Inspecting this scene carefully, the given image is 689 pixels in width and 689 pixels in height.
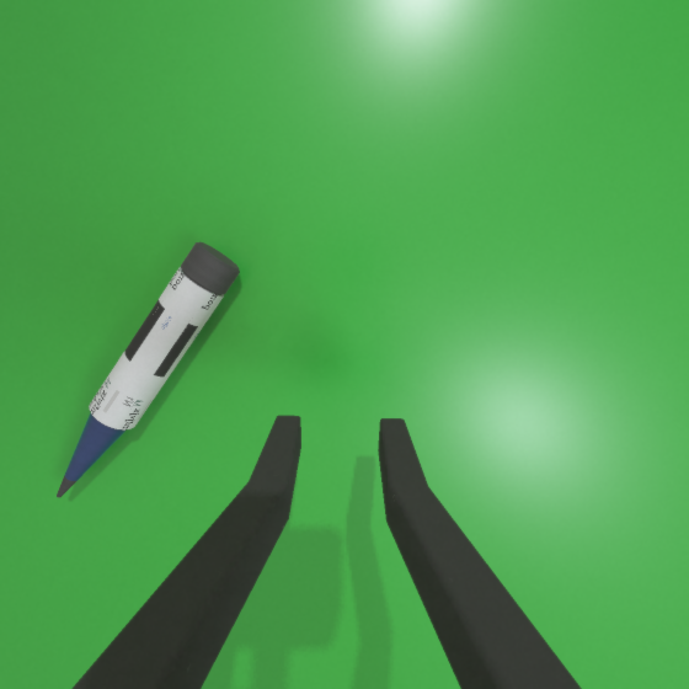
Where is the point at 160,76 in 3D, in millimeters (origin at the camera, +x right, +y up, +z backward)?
(-64, 93, -150)

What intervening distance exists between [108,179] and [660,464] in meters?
0.237

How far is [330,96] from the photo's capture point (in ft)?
0.491

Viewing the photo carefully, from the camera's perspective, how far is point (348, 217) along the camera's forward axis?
156 mm

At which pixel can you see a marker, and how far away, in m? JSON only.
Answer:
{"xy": [153, 354], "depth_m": 0.149}

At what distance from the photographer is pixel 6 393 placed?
0.559 feet

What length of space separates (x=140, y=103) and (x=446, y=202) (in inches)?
4.47

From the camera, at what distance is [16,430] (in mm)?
173

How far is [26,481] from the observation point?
0.579ft

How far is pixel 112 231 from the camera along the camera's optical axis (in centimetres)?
15.9

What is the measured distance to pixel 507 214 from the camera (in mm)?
155

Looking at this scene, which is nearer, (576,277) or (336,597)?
(576,277)

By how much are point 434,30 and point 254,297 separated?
11.1 cm

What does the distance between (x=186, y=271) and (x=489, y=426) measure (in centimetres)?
12.6

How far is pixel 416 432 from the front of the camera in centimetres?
17.0

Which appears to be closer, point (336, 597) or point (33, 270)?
point (33, 270)

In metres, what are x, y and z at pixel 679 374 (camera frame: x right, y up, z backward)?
(0.128, -0.011, -0.164)

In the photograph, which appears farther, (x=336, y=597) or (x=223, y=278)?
(x=336, y=597)
